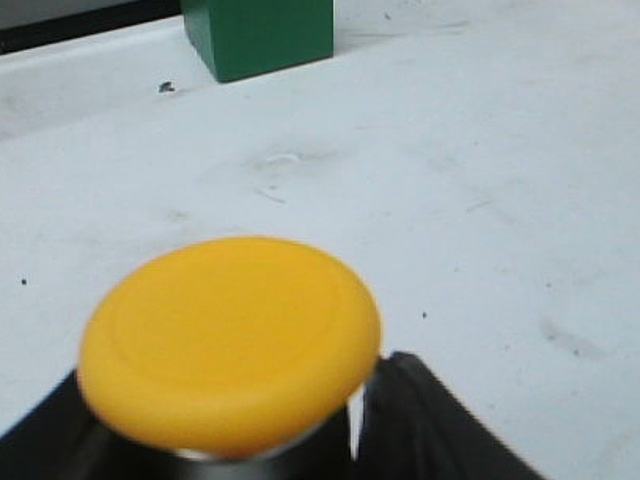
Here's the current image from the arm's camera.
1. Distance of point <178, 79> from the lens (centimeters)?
The camera is 29.7 cm from point <178, 79>.
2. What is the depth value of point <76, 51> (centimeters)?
31.5 cm, roughly.
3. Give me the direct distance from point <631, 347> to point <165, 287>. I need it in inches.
That's roughly 5.3 in.
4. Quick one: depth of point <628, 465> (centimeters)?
Roughly 16.8 cm from the viewpoint.
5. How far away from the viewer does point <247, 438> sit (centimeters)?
I'd estimate 8.4 cm.
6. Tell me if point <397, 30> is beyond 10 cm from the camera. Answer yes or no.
yes
